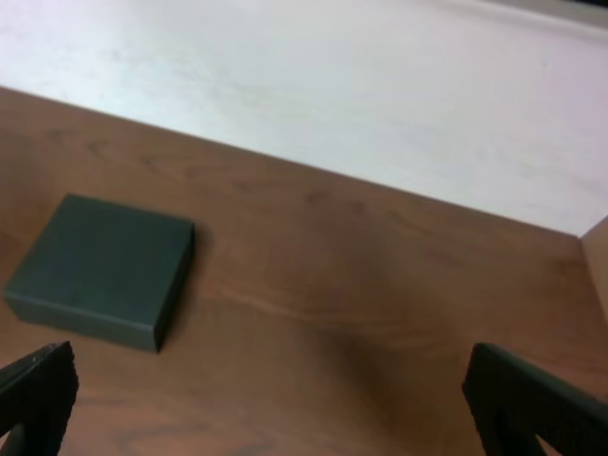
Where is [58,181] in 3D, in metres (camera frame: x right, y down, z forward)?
(-0.452, -0.085, 0.718)

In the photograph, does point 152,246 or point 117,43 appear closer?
point 152,246

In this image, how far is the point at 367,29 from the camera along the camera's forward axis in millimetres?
626

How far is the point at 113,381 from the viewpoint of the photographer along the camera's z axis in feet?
1.733

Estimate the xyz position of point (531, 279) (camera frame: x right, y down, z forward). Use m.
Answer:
(0.413, 0.094, 0.787)

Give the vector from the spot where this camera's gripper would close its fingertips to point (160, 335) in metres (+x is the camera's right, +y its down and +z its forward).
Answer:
(-0.189, 0.112, 0.453)

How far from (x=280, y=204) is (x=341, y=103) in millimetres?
214

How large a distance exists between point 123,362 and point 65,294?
0.125m

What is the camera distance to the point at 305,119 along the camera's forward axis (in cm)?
76.4

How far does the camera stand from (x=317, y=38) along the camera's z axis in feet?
2.121

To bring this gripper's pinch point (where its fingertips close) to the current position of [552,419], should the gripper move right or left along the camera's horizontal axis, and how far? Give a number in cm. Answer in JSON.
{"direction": "right", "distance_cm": 5.0}

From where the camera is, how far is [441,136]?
742mm

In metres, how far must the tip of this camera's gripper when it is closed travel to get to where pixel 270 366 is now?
0.521

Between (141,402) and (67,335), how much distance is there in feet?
0.481

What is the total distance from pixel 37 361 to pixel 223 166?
76.9cm

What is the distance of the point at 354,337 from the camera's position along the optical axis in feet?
2.109

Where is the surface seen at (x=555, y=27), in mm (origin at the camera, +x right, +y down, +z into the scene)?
(341, -274, 588)

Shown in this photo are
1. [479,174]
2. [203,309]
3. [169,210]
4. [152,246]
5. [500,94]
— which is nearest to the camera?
[152,246]

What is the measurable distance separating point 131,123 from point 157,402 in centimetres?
59.0

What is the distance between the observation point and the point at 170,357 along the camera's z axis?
565 mm

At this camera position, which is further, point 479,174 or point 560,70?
point 479,174

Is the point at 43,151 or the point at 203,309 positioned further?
the point at 43,151

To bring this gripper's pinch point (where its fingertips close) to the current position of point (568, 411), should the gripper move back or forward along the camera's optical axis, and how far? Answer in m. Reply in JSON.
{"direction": "back", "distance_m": 0.026}

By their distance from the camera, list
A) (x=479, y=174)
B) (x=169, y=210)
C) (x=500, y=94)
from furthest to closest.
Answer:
(x=479, y=174)
(x=169, y=210)
(x=500, y=94)

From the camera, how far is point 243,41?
670 mm

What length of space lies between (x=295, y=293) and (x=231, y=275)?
0.109m

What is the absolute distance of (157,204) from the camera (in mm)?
729
